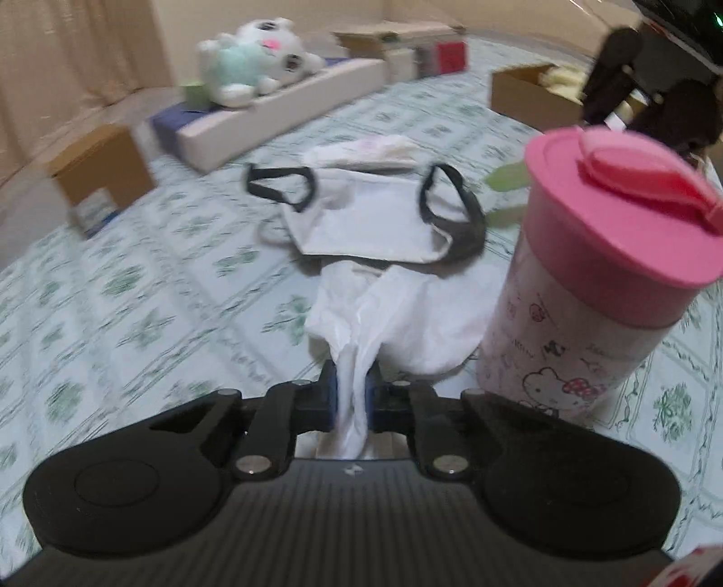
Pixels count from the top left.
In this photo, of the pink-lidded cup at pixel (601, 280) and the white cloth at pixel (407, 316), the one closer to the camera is the pink-lidded cup.
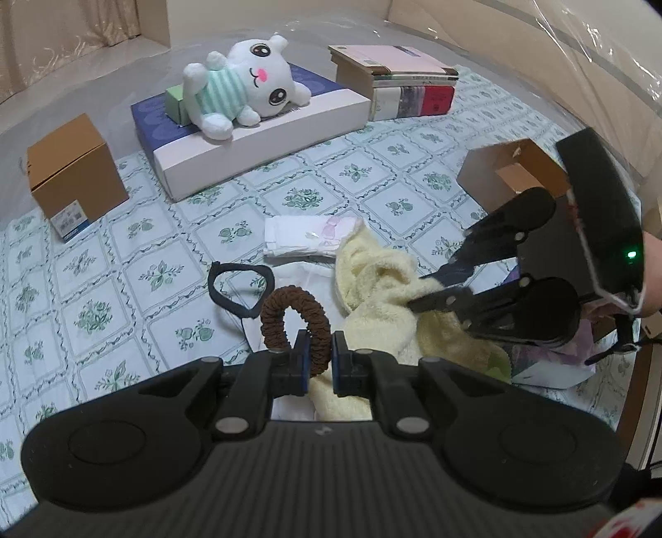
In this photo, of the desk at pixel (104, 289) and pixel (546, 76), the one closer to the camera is the desk at pixel (104, 289).
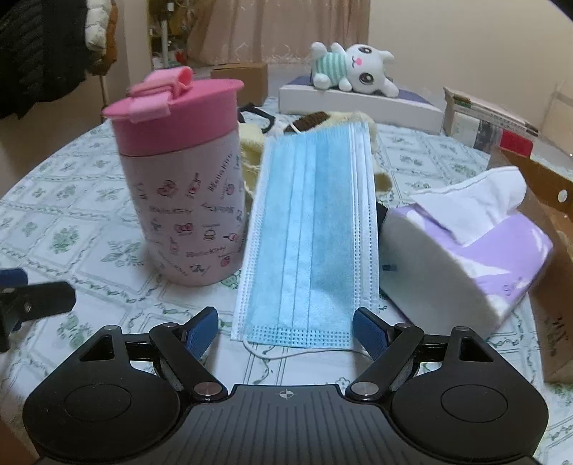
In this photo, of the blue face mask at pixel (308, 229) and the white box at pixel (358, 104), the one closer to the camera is the blue face mask.
